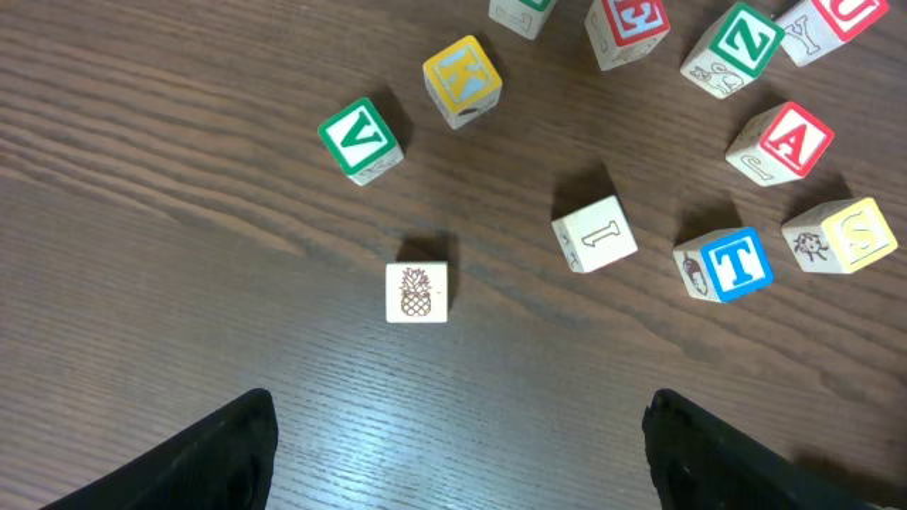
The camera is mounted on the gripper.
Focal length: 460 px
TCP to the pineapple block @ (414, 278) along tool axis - 129 mm
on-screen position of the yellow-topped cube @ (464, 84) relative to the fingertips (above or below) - Above
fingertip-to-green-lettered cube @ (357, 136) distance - 169 mm
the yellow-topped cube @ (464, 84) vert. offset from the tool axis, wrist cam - 48 mm up
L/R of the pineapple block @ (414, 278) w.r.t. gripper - Left
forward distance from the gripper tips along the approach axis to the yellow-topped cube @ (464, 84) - 172 mm
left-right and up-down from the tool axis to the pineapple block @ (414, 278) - 20 mm left, then 38 mm down
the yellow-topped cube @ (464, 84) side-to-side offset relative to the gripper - 4 mm right
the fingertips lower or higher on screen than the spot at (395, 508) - Higher
